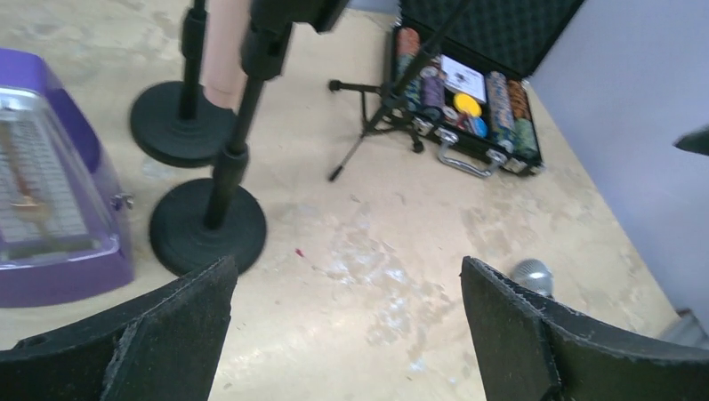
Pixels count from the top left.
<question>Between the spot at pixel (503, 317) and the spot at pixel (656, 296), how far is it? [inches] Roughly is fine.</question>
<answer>About 30 in.</answer>
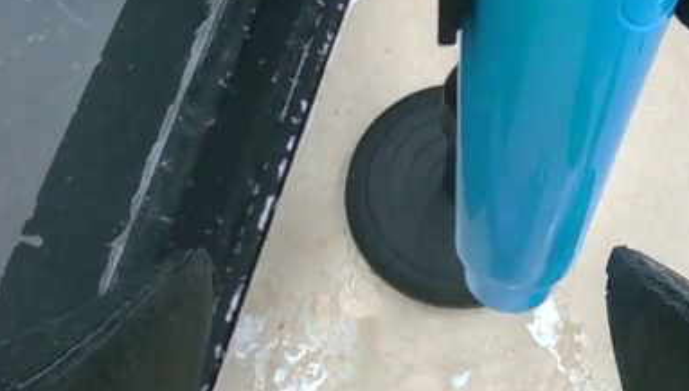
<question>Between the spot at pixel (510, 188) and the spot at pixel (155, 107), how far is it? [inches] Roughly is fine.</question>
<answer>About 11 in.</answer>
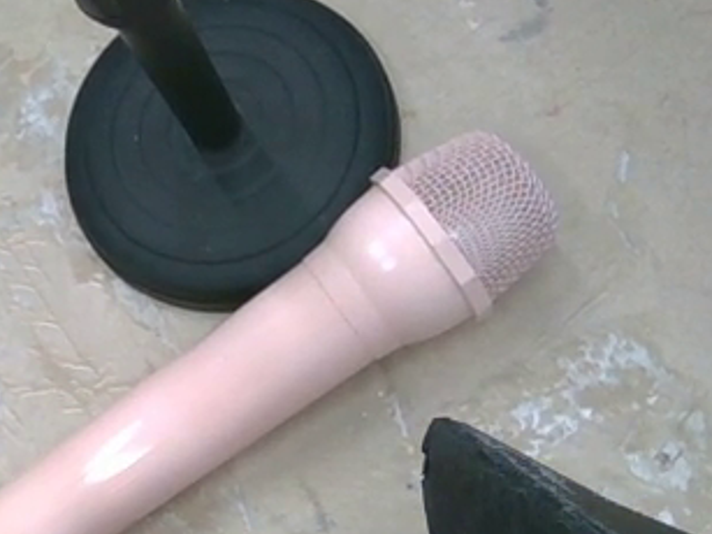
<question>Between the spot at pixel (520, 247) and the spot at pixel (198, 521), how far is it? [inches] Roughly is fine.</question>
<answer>About 5 in.</answer>
